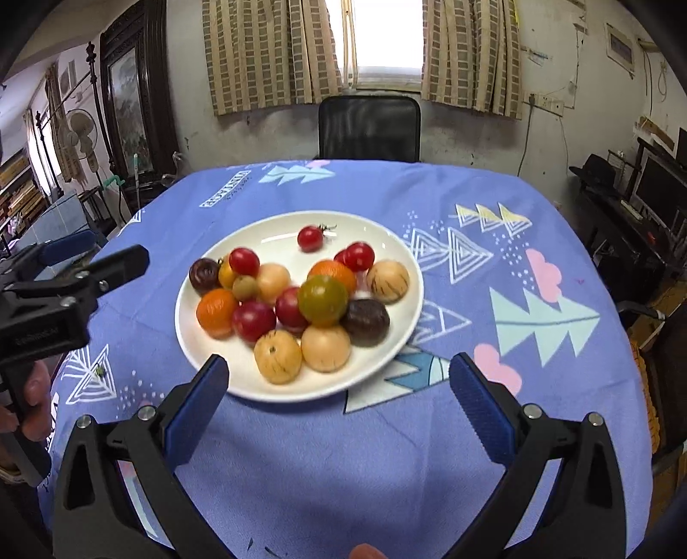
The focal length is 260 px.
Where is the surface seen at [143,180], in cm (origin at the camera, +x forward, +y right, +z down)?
(125.5, -126.9, -64.3)

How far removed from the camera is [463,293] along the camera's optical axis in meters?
0.270

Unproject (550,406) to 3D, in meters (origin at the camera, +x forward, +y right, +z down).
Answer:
(0.160, 0.187, 0.112)

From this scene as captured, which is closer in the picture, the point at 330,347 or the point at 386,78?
the point at 330,347

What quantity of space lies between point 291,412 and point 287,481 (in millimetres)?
59

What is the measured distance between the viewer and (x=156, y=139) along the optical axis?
1089 millimetres

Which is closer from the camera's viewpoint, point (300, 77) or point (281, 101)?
point (300, 77)

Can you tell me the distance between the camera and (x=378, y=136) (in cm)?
96.0

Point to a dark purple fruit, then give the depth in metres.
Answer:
(365, 321), 0.212 metres

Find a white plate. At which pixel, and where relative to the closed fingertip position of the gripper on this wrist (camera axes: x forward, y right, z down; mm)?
(275,226), offset (214, -89, -110)

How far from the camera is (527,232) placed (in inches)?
12.96

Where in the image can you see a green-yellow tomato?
(322,299)

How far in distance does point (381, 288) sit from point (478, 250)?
0.168 metres

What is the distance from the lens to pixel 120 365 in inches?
8.57

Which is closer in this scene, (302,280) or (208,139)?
(302,280)

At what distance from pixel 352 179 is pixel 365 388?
1.302 ft

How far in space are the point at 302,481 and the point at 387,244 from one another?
0.254m

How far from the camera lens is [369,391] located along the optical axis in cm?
20.3

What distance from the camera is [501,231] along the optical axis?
335 millimetres

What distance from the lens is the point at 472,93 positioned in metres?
0.793
